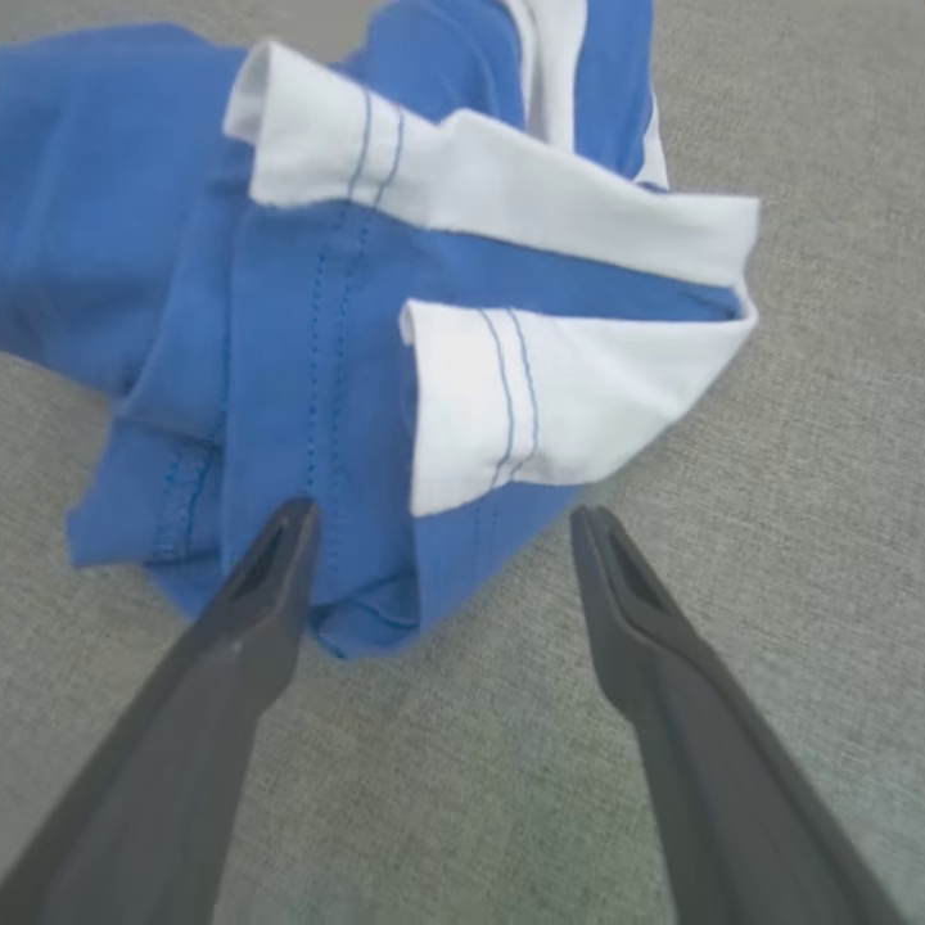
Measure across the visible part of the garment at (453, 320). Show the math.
Actual span ~ 12.9 cm
Endpoints: (34, 362), (746, 291)
Span in pixels = sqrt((746 - 34)**2 + (362 - 291)**2) = 716 px
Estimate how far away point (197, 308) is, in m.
0.097
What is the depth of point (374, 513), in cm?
10.6
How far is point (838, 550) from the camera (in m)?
0.139
